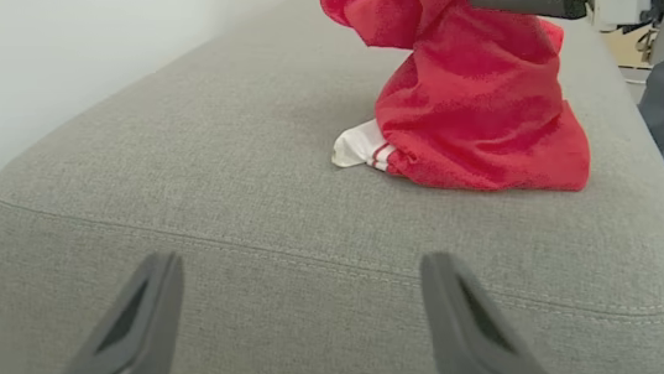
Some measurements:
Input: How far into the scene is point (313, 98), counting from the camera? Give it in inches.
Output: 21.8 in
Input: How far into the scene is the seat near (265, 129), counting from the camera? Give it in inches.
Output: 19.5 in
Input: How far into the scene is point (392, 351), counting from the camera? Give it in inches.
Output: 14.9 in
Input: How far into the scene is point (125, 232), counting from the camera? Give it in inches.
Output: 16.8 in
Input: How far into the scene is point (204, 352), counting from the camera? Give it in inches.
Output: 16.3 in
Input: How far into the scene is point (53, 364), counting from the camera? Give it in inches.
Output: 18.4 in
